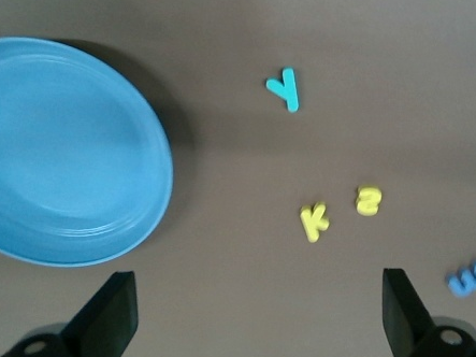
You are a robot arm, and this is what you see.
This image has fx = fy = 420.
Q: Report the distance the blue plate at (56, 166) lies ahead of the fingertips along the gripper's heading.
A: 18.8 centimeters
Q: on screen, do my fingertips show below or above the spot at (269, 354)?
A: Above
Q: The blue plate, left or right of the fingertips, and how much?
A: Left by 18.7 centimeters
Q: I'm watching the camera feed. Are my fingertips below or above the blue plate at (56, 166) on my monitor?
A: Below
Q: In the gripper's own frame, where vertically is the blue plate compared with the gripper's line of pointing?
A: Up by 0.6 centimeters
